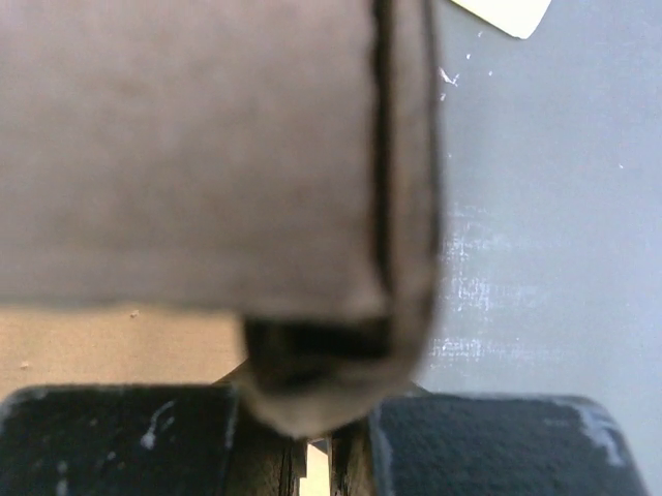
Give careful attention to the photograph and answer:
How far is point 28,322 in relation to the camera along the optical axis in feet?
0.631

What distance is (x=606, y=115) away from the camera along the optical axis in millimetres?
194

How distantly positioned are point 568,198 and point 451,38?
0.313 ft

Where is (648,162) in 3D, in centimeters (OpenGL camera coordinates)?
(15.4, 4.3, -19.5)

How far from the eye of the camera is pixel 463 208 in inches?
7.68

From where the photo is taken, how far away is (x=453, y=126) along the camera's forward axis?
0.193 meters

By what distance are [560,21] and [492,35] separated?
3.3 centimetres

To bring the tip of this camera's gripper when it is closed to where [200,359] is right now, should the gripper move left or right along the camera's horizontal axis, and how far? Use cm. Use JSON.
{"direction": "left", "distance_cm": 5.9}

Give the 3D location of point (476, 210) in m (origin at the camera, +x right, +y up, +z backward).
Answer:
(0.070, 0.020, -0.195)

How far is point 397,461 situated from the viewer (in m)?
0.030

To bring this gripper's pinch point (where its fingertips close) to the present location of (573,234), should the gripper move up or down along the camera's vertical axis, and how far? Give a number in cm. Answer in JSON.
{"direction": "up", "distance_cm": 2.9}

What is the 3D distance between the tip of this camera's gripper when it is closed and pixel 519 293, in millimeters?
108

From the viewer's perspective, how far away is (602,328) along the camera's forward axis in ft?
0.652

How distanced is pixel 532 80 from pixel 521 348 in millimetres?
130

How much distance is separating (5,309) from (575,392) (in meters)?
0.282

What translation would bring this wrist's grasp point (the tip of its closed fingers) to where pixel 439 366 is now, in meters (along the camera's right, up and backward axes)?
(0.057, -0.036, -0.050)

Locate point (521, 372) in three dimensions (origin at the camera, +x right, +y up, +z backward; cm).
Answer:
(9.5, -6.0, -19.9)

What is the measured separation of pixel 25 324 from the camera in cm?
19.2

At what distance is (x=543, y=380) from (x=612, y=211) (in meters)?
0.090

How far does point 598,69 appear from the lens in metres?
0.193

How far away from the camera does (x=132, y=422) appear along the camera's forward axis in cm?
3.1
